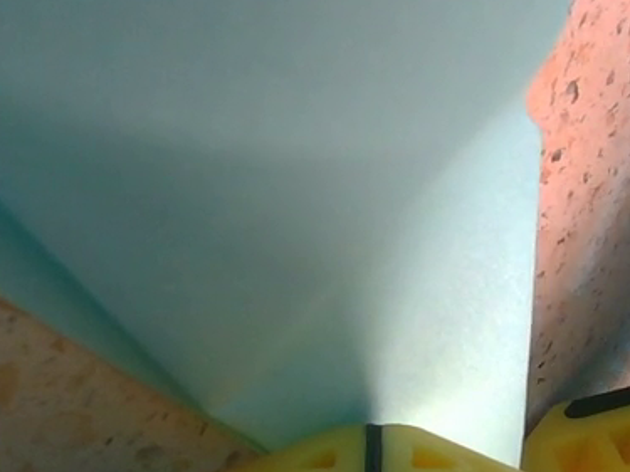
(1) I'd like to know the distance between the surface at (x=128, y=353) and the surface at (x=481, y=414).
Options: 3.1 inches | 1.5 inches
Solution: 3.1 inches
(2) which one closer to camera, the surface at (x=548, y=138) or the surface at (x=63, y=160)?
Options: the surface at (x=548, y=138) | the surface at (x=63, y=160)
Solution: the surface at (x=63, y=160)
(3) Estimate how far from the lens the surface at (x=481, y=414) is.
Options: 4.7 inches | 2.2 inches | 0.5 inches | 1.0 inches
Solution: 4.7 inches
